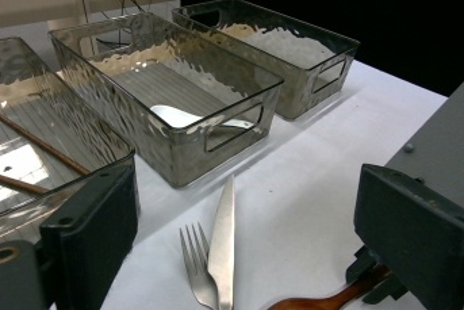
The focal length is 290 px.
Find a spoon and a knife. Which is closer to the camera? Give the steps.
Spoon: at (176, 117), depth: about 34.8 cm
Knife: at (222, 248), depth: about 23.6 cm
Depths: 23.6 < 34.8
Answer: knife
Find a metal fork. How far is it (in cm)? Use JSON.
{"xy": [202, 283], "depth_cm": 22.5}
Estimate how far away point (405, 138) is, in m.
0.396
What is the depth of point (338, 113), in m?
0.426
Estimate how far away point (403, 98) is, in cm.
47.8
